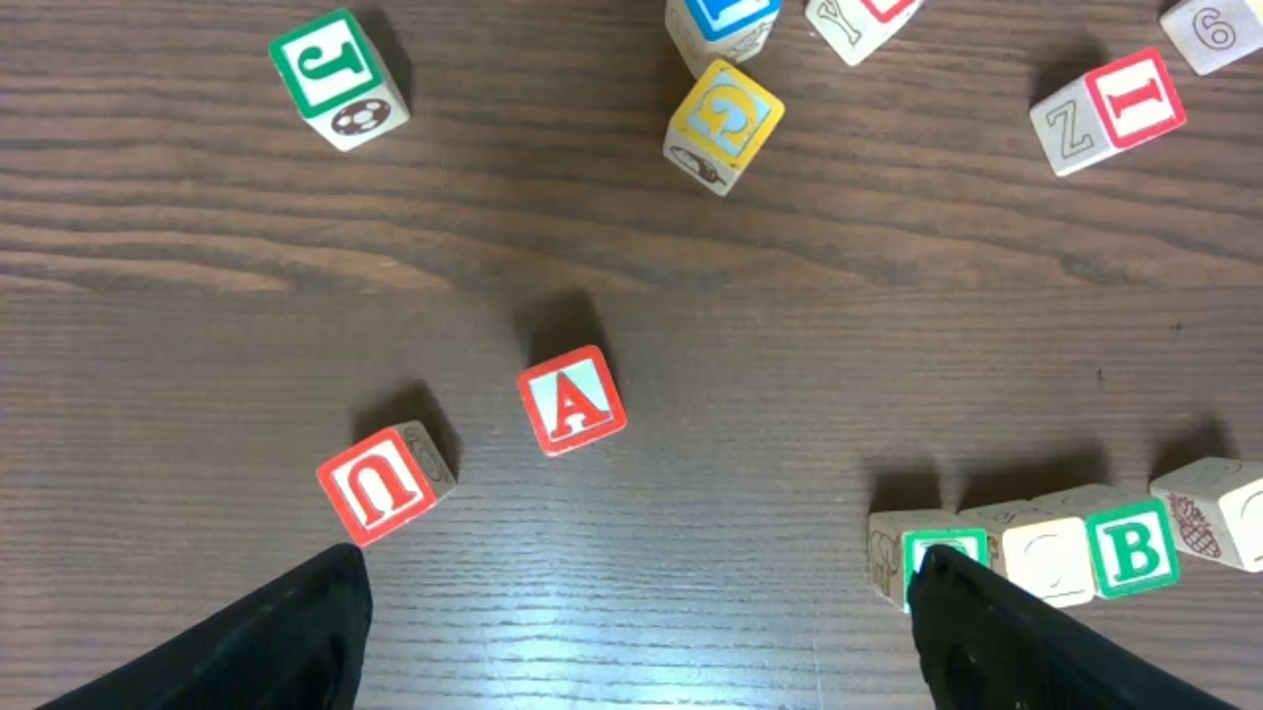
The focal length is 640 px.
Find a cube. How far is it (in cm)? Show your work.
Location: (1208, 494)
Edges: (1206, 458), (1206, 559)
Span in pixels = 559 − 458 = 101 px
Actual span ≈ 4.0 cm
Distance from the camera = focal length × actual span ÷ span in pixels = 640 × 4.0 ÷ 101 = 25.3 cm
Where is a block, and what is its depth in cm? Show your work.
Location: (326, 58)
Edges: (297, 103), (379, 60)
Span in pixels = √((379 − 297)² + (103 − 60)²) = 93 px
Actual span ≈ 3.1 cm
Distance from the camera = focal length × actual span ÷ span in pixels = 640 × 3.1 ÷ 93 = 21.3 cm
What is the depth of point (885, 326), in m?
0.251
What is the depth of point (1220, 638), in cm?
25.3
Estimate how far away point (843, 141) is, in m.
0.252
